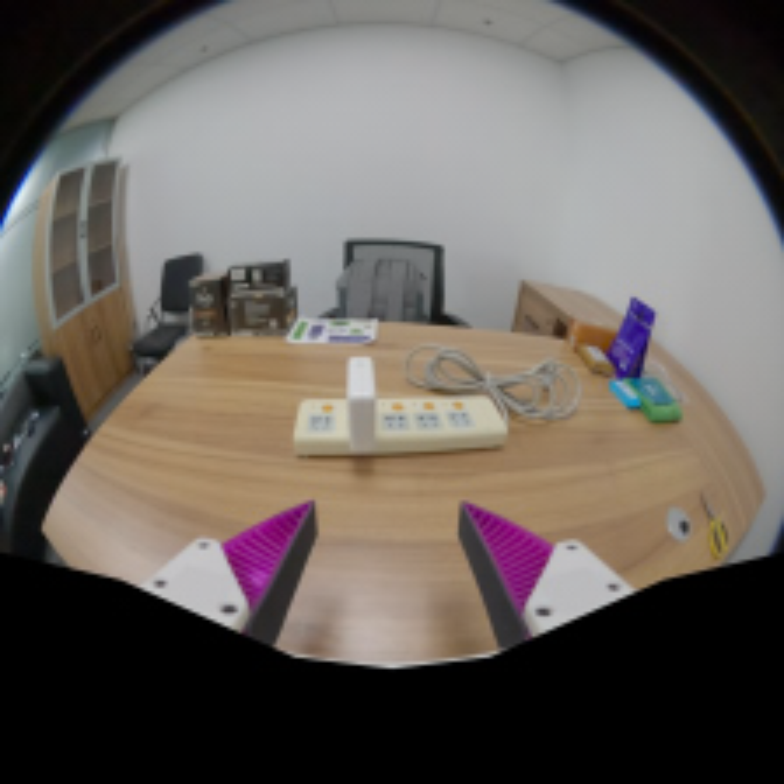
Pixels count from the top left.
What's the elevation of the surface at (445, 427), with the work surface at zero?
3.3 cm

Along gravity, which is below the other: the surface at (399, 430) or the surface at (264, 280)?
The surface at (399, 430)

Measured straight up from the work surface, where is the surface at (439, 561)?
0.0 cm

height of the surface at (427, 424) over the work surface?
3.2 cm

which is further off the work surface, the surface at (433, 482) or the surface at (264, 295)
The surface at (264, 295)

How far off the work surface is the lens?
27.3 cm

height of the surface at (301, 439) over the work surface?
2.8 cm

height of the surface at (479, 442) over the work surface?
1.6 cm

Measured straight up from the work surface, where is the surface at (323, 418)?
3.3 cm

